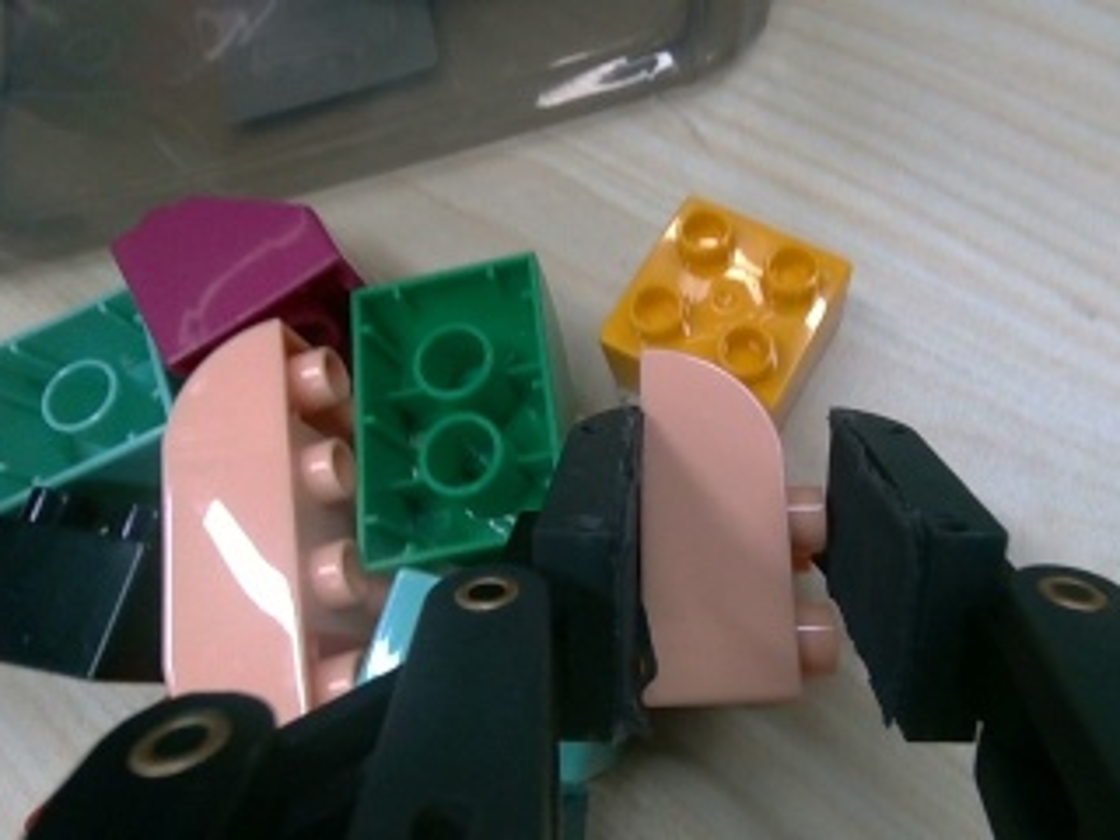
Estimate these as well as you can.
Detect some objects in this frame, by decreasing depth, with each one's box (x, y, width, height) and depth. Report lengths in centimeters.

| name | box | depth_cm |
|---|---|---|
| teal toy brick | [354, 256, 216, 314] | 12.8 |
| orange toy brick | [602, 200, 248, 224] | 12.7 |
| magenta toy brick | [112, 196, 248, 178] | 12.2 |

